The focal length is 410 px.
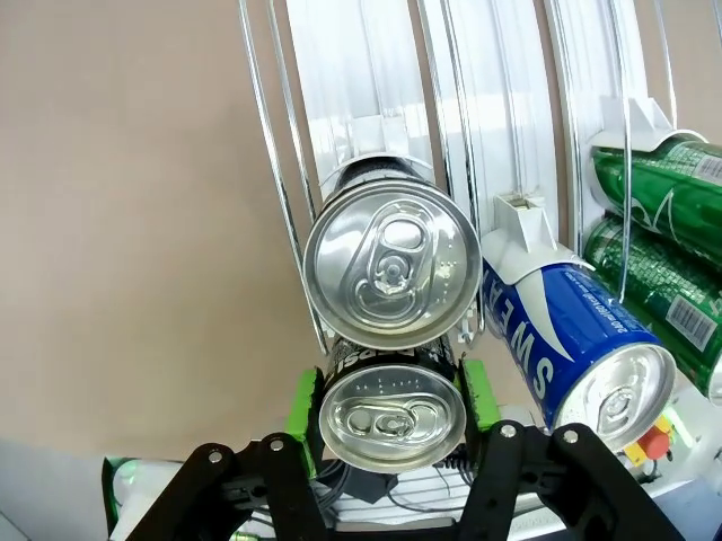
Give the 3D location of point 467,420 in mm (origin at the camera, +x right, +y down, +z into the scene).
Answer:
(35, 47, 123)

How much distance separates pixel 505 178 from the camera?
0.22m

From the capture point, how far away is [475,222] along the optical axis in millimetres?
227

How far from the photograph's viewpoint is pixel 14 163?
219mm

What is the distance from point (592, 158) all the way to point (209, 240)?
23.9cm

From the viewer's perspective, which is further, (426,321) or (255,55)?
(255,55)

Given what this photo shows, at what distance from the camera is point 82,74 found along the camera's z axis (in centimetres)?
19.9

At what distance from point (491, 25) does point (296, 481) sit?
0.749ft

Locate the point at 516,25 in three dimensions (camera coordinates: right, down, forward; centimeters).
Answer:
(8.7, -13.9, 18.6)

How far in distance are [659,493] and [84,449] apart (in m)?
0.83

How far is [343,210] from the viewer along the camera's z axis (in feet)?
0.36

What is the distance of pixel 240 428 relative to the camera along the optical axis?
0.30 m

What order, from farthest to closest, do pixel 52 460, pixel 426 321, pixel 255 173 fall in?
pixel 52 460 → pixel 255 173 → pixel 426 321

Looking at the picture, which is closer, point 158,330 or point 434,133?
point 434,133

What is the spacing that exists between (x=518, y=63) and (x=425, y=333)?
0.551ft

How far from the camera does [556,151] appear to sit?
21.4cm

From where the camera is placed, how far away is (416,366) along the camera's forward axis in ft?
0.41

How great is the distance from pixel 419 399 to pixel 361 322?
32 millimetres

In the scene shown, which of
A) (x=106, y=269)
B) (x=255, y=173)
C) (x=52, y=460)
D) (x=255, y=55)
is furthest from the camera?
(x=52, y=460)

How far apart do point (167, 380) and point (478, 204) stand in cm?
25.7

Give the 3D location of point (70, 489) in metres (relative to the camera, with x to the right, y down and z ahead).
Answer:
(-1.689, 1.252, 1.712)

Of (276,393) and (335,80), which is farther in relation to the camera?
(276,393)

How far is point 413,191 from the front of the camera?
10.8 centimetres
